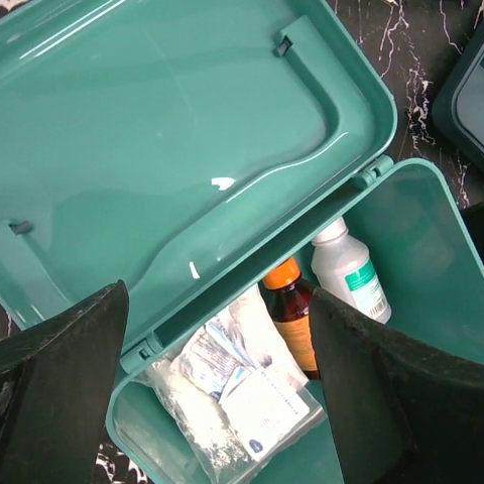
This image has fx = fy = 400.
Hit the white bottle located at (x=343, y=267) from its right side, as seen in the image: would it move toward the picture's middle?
Yes.
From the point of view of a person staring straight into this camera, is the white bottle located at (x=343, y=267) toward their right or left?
Left.
